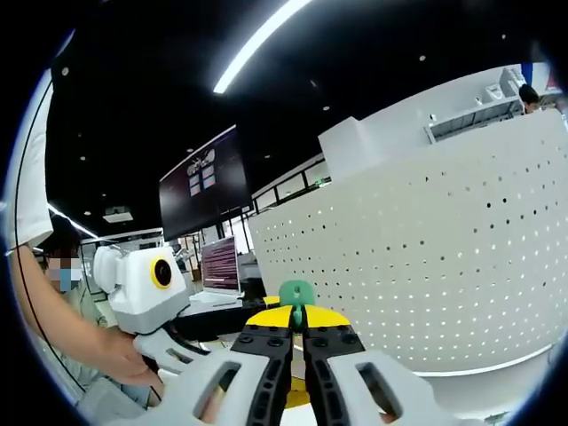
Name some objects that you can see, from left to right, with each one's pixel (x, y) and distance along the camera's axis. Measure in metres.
1. large black monitor: [210, 183]; 0.686 m
2. laptop: [222, 290]; 0.739 m

